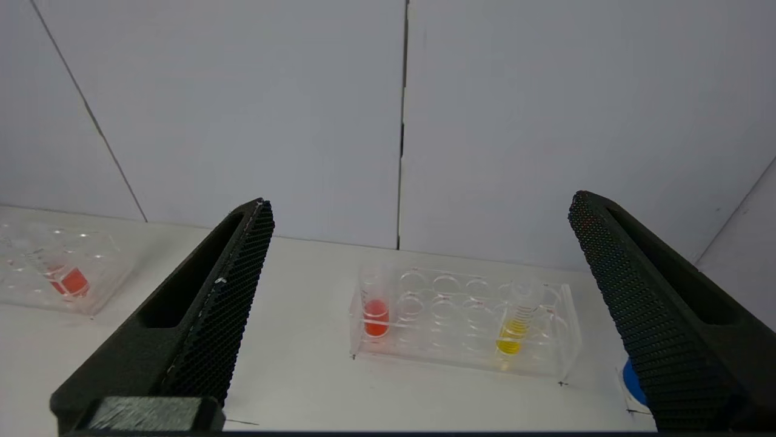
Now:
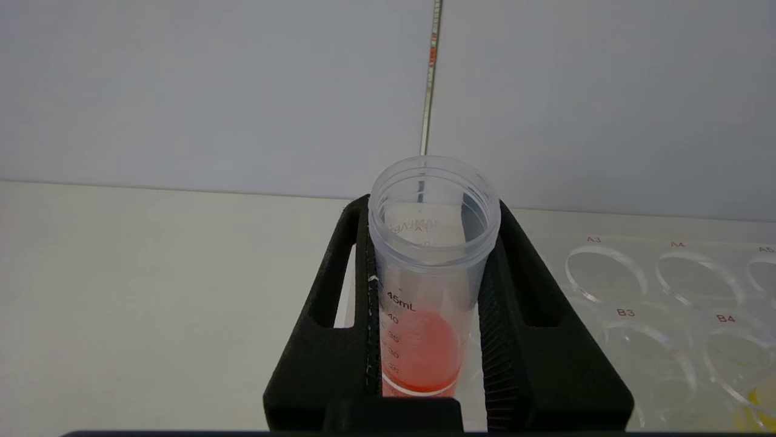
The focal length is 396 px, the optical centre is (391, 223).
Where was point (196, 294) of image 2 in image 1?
[292, 286]
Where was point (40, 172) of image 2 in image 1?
[215, 223]
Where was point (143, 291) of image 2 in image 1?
[270, 283]
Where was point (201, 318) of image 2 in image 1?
[295, 296]
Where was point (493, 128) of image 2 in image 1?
[429, 218]
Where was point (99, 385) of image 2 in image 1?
[259, 318]
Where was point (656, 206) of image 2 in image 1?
[518, 257]
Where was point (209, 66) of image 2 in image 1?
[304, 187]
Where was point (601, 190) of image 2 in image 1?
[488, 248]
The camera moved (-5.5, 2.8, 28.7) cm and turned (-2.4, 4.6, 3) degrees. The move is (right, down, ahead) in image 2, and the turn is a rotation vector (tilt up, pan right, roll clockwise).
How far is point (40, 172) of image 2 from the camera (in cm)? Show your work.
Match in image 1: (215, 223)
Lens distortion: small
With the camera's turn undone = (215, 223) rotated by (2.4, -4.6, -3) degrees = (175, 217)
Disparity in x = 175 - 40 = 135 px
Pixels from centre = 175 - 391 = -216 px
Depth = (focal length * move right - pixels from centre * move ahead) / disparity = (396 * (-5.5) - (-216) * 28.7) / 135 = (-2178 - (-6199.2)) / 135 = 4021.2 / 135 = 29.8 cm
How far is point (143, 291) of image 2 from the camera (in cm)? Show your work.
Match in image 1: (270, 283)
Lens distortion: small
With the camera's turn undone = (270, 283) rotated by (2.4, -4.6, -3) degrees = (238, 275)
Disparity in x = 238 - 143 = 95 px
Pixels from centre = 238 - 391 = -153 px
Depth = (focal length * move right - pixels from centre * move ahead) / disparity = (396 * (-5.5) - (-153) * 28.7) / 95 = (-2178 - (-4391.1)) / 95 = 2213.1 / 95 = 23.3 cm
